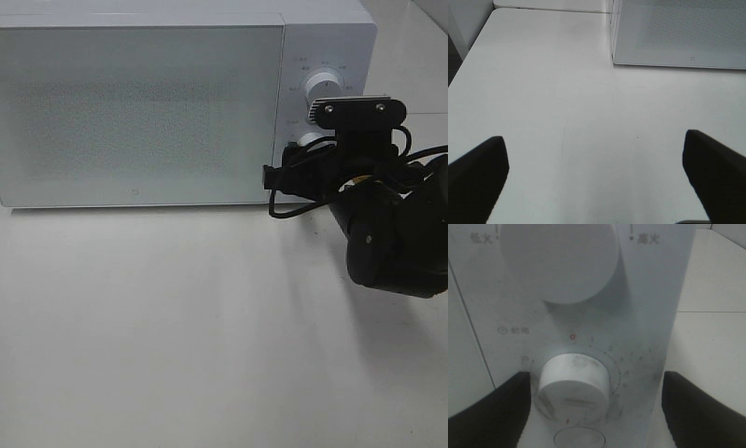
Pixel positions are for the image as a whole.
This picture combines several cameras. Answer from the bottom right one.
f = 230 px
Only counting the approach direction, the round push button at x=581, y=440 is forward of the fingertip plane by 1 inch.
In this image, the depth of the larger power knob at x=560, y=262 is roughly 3 inches.
